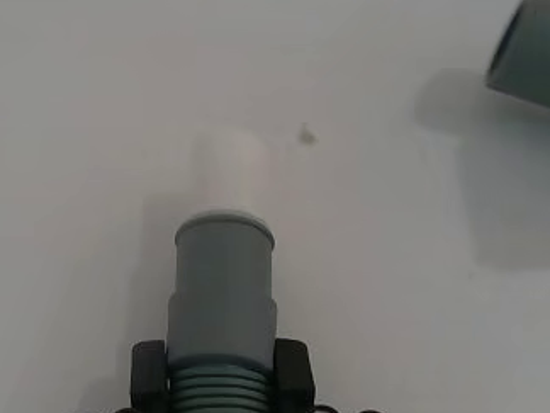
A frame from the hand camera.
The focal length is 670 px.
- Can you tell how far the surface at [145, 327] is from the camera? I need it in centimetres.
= 16.7
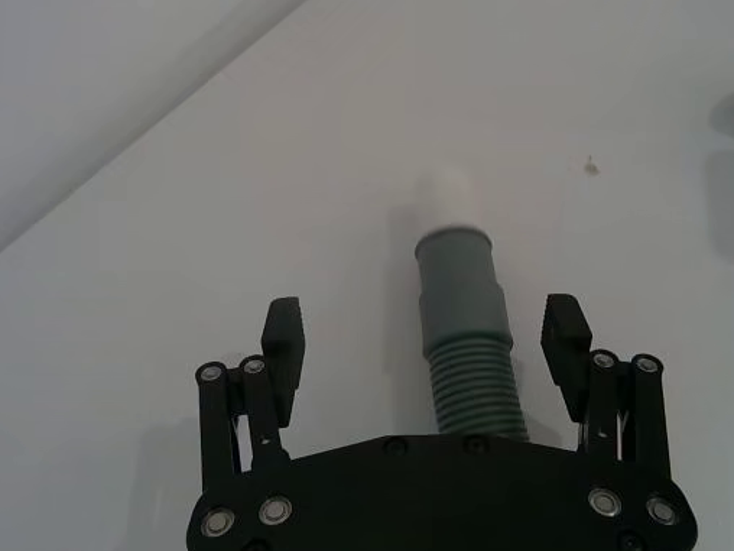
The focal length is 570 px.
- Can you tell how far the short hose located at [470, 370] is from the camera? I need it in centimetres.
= 14.3
